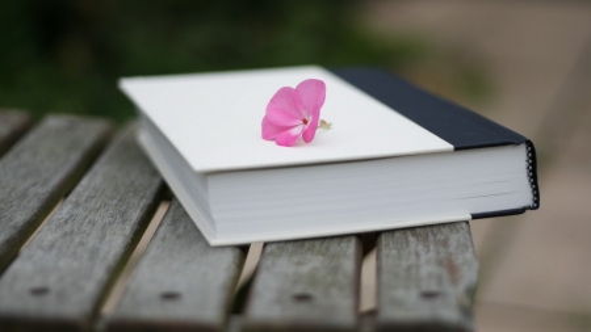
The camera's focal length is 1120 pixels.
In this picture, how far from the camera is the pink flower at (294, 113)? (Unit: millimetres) 620 millimeters
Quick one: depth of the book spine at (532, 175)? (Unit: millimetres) 621 millimeters
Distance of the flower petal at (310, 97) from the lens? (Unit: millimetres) 631 millimeters
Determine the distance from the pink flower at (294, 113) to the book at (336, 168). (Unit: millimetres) 48 millimeters
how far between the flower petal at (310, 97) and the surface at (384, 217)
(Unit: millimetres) 80 millimeters
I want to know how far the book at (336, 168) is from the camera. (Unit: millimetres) 590 millimeters
